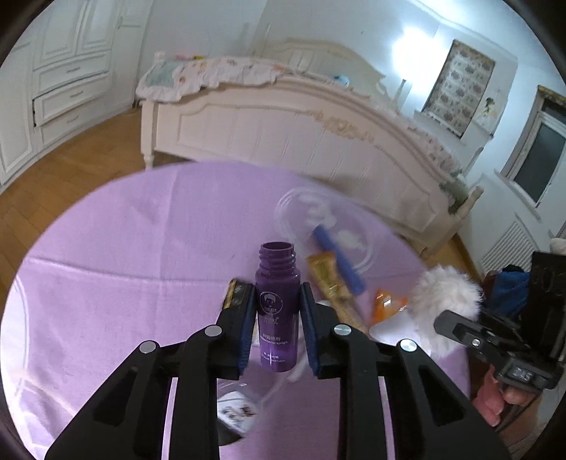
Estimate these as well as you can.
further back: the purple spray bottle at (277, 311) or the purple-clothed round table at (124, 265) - The purple-clothed round table.
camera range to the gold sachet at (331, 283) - 21.8 centimetres.
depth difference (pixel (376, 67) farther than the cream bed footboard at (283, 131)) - 103.4 centimetres.
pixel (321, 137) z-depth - 90.2 centimetres.
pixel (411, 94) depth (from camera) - 206.2 centimetres.
